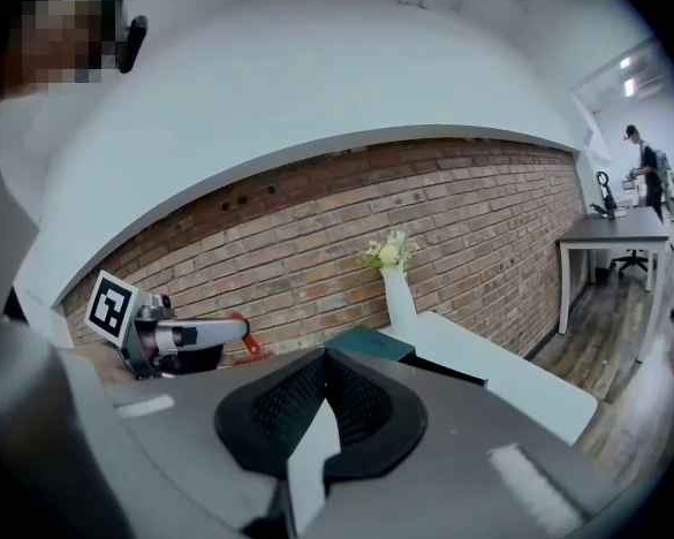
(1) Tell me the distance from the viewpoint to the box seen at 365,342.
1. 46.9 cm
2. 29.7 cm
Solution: 1
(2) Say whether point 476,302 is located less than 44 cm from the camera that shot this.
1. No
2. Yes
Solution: 1
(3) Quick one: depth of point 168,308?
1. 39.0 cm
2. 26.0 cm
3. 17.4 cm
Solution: 3
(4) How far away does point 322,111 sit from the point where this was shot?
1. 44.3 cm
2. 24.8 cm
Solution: 1
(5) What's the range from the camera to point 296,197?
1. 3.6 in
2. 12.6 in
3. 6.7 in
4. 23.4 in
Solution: 4
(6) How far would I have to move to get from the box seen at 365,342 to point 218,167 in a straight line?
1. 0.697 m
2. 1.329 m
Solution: 1
